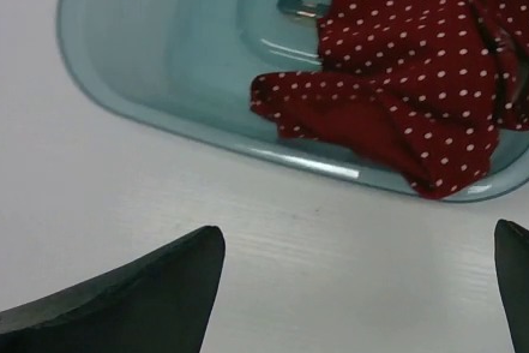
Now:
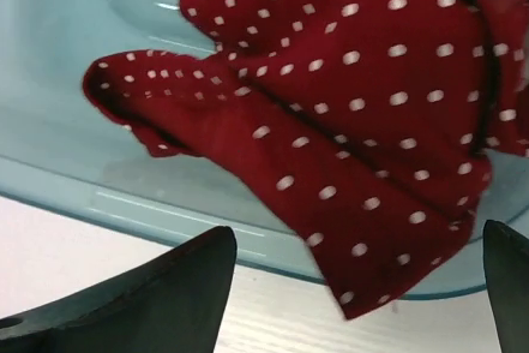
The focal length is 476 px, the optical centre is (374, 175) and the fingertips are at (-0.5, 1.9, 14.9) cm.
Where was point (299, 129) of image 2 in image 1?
[410, 108]
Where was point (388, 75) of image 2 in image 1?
[458, 82]
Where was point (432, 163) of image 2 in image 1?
[475, 125]
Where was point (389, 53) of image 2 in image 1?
[459, 72]
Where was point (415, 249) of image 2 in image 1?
[469, 163]
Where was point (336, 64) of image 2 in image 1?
[433, 77]
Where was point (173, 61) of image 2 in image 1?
[318, 78]
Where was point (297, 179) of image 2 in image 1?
[413, 129]
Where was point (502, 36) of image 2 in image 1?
[507, 69]
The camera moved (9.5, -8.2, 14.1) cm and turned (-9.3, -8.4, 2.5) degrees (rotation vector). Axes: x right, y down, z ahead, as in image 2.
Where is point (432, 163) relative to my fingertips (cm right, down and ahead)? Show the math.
In image 1: (475, 125)
Lens distortion: small
Without the rotation = (475, 125) rotated by (9.3, 8.4, -2.5) degrees = (551, 34)
Disparity in y = 34 - 163 = -129 px
Pixels from centre = 34 - 175 = -141 px
Depth = (focal length × move down - pixels from centre × move ahead) / disparity = (476 × (-8.2) - (-141) × 14.1) / (-129) = (-3903.2 - (-1988.1)) / (-129) = -1915.1 / (-129) = 14.8 cm
Right of the camera = (x - centre x) × depth / focal length = (432 - 374) × 14.8 / 476 = 1.8 cm
Down from the camera = (y - centre y) × depth / focal length = (163 - 175) × 14.8 / 476 = -0.4 cm
Offset = (right, down, depth) - fingertips = (1.8, -0.4, 14.8) - (-0.5, 1.9, 14.9) = (2.3, -2.3, -0.1) cm
Would closing now pinch that exact spot? no
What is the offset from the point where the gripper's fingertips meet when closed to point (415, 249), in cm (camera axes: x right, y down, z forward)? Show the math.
In image 1: (469, 163)
Lens distortion: small
Without the rotation = (469, 163) rotated by (9.3, 8.4, -2.5) degrees = (545, 76)
Disparity in y = 76 - 249 = -173 px
Pixels from centre = 76 - 175 = -99 px
Depth = (focal length × move down - pixels from centre × move ahead) / disparity = (476 × (-8.2) - (-99) × 14.1) / (-173) = (-3903.2 - (-1395.9)) / (-173) = -2507.3 / (-173) = 14.5 cm
Right of the camera = (x - centre x) × depth / focal length = (415 - 374) × 14.5 / 476 = 1.2 cm
Down from the camera = (y - centre y) × depth / focal length = (249 - 175) × 14.5 / 476 = 2.3 cm
Offset = (right, down, depth) - fingertips = (1.2, 2.3, 14.5) - (-0.5, 1.9, 14.9) = (1.7, 0.4, -0.4) cm
Would closing now pinch that exact spot? yes
